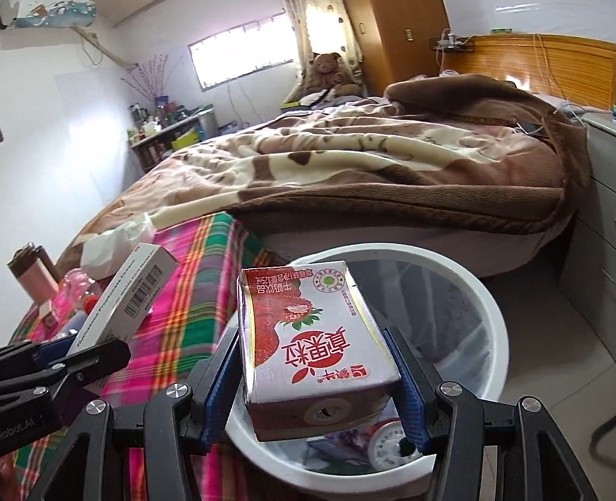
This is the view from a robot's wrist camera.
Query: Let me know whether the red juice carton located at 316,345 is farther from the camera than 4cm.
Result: Yep
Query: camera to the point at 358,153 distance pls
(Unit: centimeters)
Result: Around 63.7cm
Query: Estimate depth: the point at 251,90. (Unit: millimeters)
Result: Around 2356mm
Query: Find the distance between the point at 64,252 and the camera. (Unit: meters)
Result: Around 0.703m
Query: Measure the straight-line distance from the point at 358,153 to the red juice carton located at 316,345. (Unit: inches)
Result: Around 23.9in
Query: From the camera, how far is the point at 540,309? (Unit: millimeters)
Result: Around 668mm
